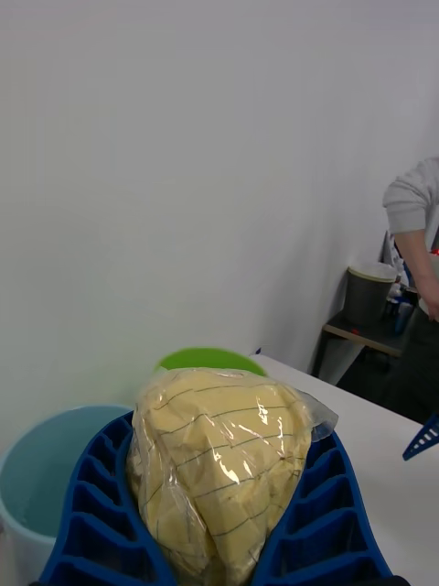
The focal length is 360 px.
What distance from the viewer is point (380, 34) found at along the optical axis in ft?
3.542

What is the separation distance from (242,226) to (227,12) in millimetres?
367

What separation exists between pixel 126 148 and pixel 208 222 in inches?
8.92

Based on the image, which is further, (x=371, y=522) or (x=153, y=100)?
(x=371, y=522)

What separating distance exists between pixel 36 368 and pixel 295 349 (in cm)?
102.9

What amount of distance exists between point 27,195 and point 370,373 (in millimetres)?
2683

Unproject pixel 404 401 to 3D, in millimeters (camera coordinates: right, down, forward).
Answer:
(591, 338, 1133)

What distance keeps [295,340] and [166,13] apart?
41.67 inches

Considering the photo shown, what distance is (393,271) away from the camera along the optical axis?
62.48 inches

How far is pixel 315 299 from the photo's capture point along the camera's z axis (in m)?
1.359

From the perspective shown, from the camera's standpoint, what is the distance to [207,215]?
66.1 cm

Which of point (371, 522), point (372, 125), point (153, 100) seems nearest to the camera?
point (153, 100)

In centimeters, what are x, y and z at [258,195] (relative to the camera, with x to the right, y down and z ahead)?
(8.7, -21.7, 78.6)

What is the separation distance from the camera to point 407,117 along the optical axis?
166.0 centimetres

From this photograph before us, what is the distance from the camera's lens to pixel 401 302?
5.443 ft

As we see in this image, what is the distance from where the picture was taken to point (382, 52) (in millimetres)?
1143

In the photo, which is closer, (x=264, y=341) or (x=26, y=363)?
(x=26, y=363)

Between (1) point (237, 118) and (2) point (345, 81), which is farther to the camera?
(2) point (345, 81)

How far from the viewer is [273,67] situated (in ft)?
2.255

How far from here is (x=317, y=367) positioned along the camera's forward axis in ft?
5.476

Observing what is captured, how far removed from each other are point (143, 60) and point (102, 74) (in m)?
0.067

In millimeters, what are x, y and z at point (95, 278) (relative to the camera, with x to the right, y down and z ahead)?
(-171, -22, 501)

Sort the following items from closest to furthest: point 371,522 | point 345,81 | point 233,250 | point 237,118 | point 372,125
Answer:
point 371,522
point 237,118
point 233,250
point 345,81
point 372,125
